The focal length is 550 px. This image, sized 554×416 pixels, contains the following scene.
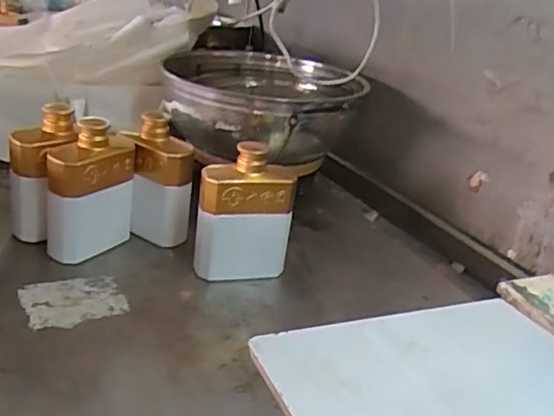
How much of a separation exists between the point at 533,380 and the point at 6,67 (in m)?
0.915

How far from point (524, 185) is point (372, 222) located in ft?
0.790

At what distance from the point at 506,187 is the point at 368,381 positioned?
393 mm

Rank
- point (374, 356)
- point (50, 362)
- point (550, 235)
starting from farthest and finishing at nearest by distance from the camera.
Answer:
point (550, 235), point (50, 362), point (374, 356)

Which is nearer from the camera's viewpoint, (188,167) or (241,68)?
(188,167)

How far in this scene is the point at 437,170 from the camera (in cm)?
84.7

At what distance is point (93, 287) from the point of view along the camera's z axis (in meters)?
0.621

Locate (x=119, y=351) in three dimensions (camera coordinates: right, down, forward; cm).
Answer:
(-15.5, 14.1, 53.7)

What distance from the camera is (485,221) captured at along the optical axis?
0.776 metres

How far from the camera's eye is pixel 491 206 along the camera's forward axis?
75.7cm

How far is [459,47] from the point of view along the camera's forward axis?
768 mm

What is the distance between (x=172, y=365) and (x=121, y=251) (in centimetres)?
20.4

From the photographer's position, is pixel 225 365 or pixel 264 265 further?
pixel 264 265

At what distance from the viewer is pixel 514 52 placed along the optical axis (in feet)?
2.214

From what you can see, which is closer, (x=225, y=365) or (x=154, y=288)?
(x=225, y=365)

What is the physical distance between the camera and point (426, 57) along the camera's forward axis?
2.569 feet

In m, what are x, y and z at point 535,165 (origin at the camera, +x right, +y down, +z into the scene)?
(0.313, -0.051, 0.689)

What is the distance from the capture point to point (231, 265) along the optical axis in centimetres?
65.6

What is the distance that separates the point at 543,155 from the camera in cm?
67.8

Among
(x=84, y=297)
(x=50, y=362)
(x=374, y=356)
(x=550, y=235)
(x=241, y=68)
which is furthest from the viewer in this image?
(x=241, y=68)

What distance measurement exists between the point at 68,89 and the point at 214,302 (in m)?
0.545

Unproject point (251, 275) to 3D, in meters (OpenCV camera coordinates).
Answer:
(-0.031, 0.081, 0.666)

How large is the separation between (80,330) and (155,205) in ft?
0.636
